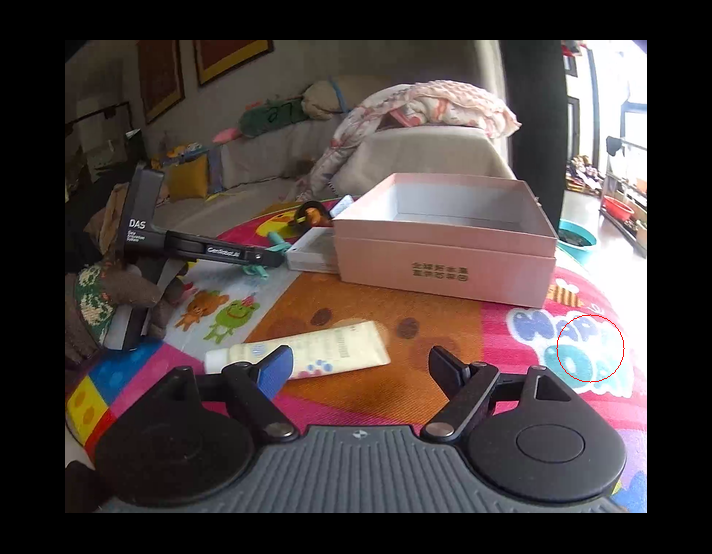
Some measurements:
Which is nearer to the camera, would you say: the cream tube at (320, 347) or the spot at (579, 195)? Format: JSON {"value": "cream tube at (320, 347)"}
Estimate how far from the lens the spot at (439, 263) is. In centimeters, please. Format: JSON {"value_cm": 21.9}
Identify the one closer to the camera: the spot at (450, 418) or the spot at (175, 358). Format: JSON {"value": "spot at (450, 418)"}
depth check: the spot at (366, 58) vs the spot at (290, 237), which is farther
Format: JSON {"value": "spot at (366, 58)"}
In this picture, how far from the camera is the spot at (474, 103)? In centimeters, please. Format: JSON {"value_cm": 41.7}
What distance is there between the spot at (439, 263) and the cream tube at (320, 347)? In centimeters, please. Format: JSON {"value_cm": 11.7}
